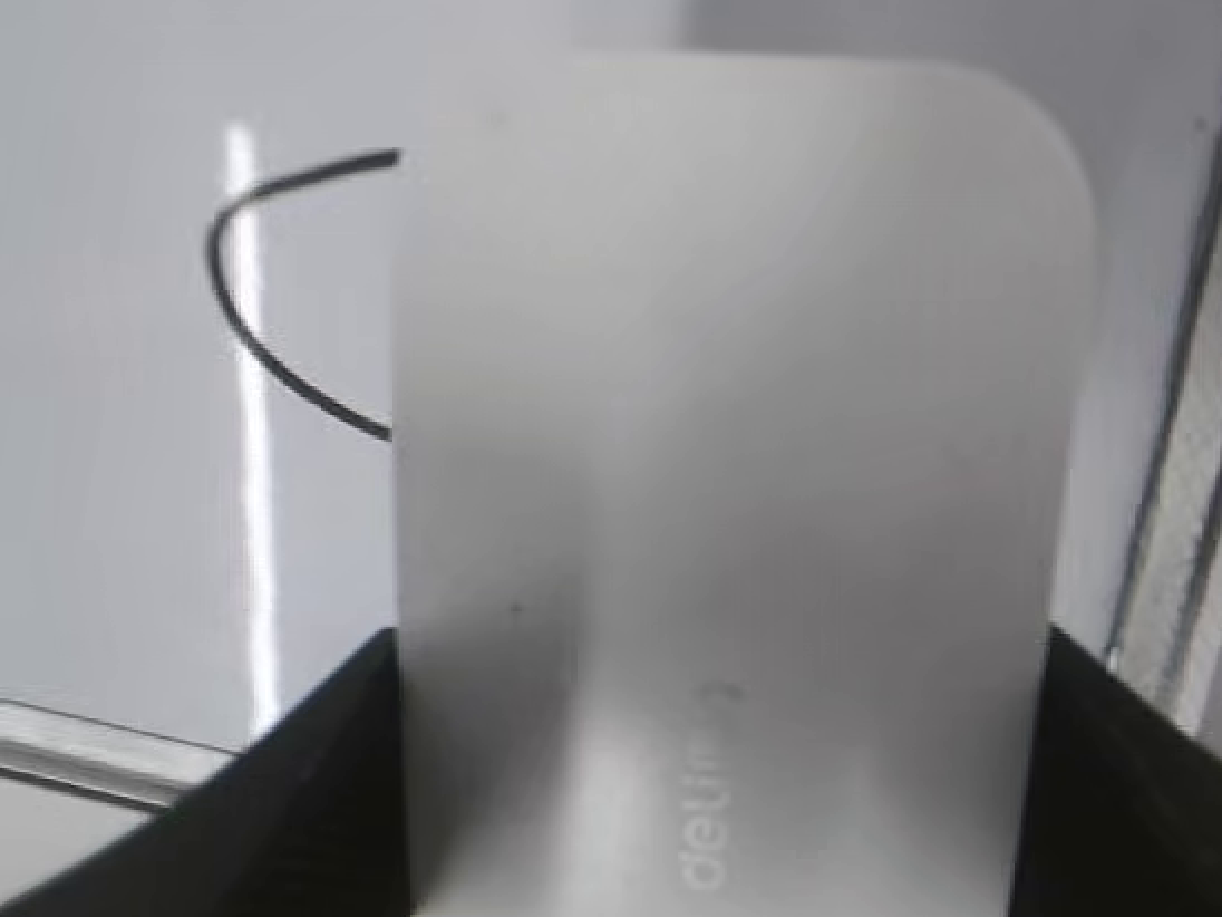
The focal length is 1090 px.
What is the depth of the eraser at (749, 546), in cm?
10.0
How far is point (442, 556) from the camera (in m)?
0.101
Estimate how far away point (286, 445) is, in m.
0.229
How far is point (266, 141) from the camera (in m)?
0.209
